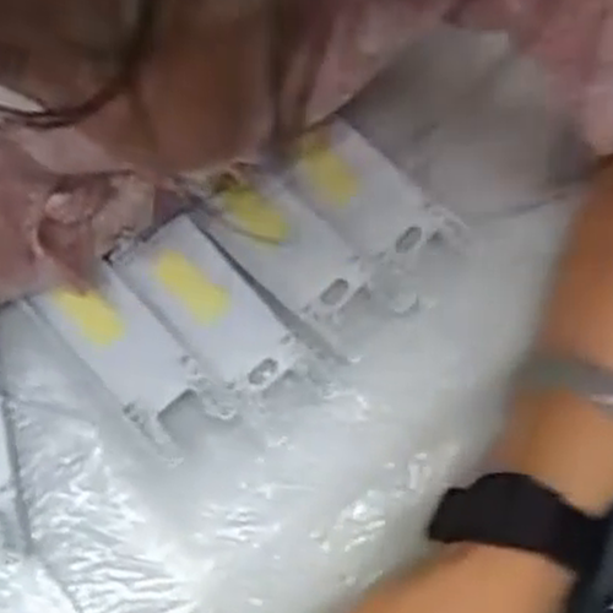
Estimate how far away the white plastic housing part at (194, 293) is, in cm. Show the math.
Edges: (147, 238), (276, 380)
True size ≈ 8.1 cm
Apparent size = √((276 - 147)² + (380 - 238)²) = 192 px
Focal length ≈ 960 px
Depth = focal length × true size / apparent size = 960 × 8.1 / 192 = 40.5 cm
